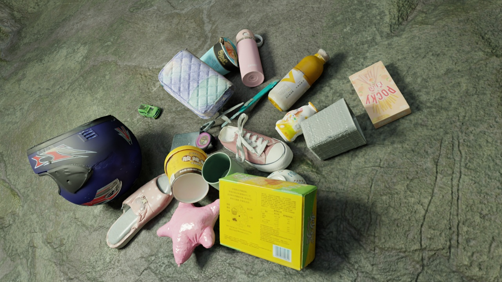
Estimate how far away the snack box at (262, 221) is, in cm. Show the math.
Opposite edges: (219, 221), (315, 221)
True size across the view ≈ 20.5 cm
Size in the image = 315 − 219 = 96 px
Focal length ≈ 360 px
Distance from the camera = focal length × true size / size in the image = 360 × 20.5 / 96 = 76.9 cm
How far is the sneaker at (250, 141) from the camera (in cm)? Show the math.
Opposite edges: (226, 125), (284, 169)
True size across the view ≈ 18.4 cm
Size in the image = √((284 − 226)² + (169 − 125)²) = 73 px
Distance from the camera = focal length × true size / size in the image = 360 × 18.4 / 73 = 90.7 cm
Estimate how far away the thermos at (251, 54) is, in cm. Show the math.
Opposite edges: (244, 29), (254, 86)
True size across the view ≈ 17.8 cm
Size in the image = √((254 − 244)² + (86 − 29)²) = 58 px
Distance from the camera = focal length × true size / size in the image = 360 × 17.8 / 58 = 110.5 cm
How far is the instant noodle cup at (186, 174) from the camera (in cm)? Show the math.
Opposite edges: (186, 145), (186, 203)
True size across the view ≈ 15.0 cm
Size in the image = 203 − 145 = 58 px
Distance from the camera = focal length × true size / size in the image = 360 × 15.0 / 58 = 93.1 cm
